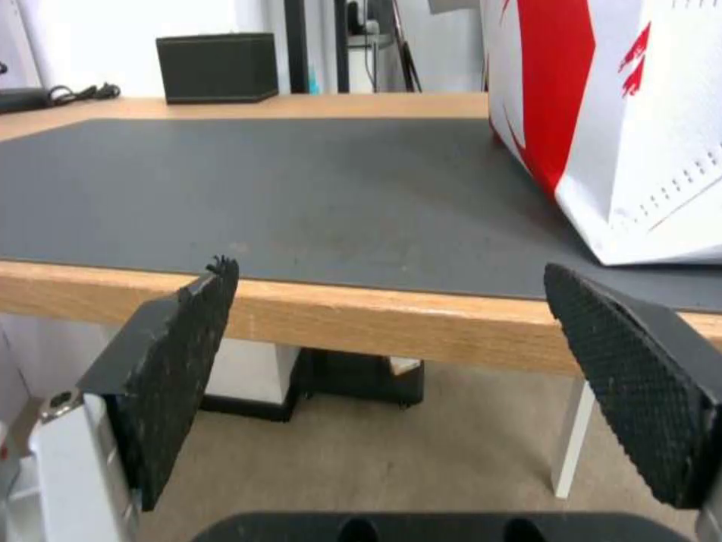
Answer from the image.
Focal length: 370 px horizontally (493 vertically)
From the lens, the surface at <143, 368> is about 8.0cm away.
The surface at <36, 388> is at a depth of 132.7cm.
Comparing the surface at <532, 136> with the surface at <399, 367>, the nearer to the camera is the surface at <532, 136>.
The distance between the lens and the surface at <362, 51> is 182.8cm.
The range from the camera to the surface at <383, 258> is 23.6cm.
The range from the camera to the surface at <113, 367> is 8.0cm.
